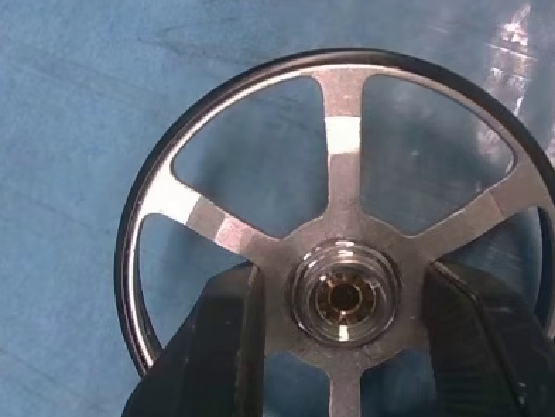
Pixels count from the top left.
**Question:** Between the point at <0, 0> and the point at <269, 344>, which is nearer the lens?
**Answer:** the point at <269, 344>

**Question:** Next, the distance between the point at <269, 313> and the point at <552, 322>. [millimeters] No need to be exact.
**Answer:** 57 millimetres

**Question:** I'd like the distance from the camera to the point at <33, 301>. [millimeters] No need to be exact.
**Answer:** 147 millimetres

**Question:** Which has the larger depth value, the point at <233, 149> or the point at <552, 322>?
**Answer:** the point at <233, 149>

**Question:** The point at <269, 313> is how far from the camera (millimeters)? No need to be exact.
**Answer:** 103 millimetres

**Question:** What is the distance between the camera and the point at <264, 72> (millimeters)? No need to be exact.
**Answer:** 105 millimetres

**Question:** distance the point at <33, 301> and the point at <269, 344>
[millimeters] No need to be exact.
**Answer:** 77 millimetres

